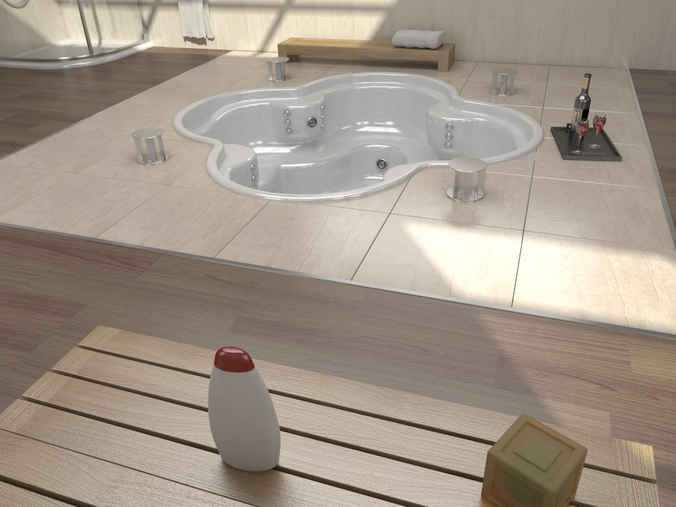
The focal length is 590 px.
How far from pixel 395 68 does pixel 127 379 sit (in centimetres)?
341

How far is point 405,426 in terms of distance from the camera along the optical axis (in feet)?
3.85

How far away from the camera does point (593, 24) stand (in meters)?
3.92

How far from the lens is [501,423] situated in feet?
3.85

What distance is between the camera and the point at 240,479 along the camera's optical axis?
1079mm

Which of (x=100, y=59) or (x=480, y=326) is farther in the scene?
(x=100, y=59)

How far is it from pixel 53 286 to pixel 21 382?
456 mm

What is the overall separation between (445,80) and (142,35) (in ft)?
8.98

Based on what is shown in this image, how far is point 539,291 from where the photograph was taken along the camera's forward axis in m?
1.79

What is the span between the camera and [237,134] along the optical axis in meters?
3.78

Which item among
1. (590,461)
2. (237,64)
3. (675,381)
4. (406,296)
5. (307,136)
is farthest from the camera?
(237,64)

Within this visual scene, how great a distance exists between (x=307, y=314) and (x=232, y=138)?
232 centimetres

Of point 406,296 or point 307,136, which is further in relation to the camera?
point 307,136

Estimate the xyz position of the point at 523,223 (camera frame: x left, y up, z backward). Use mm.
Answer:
(-687, 111, -2166)

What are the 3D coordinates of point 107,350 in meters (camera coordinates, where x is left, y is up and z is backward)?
(0.55, -0.23, -1.41)

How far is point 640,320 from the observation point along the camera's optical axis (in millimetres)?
1659

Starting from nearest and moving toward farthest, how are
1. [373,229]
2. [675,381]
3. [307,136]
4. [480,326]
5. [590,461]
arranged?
[590,461] → [675,381] → [480,326] → [373,229] → [307,136]

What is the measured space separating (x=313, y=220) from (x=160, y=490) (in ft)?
4.54

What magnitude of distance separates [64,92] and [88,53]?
2.63 feet

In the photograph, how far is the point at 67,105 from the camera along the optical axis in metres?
3.66

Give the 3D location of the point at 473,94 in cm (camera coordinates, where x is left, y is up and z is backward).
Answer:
(-83, 97, -358)

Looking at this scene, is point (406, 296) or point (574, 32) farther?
point (574, 32)

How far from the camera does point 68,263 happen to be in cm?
203
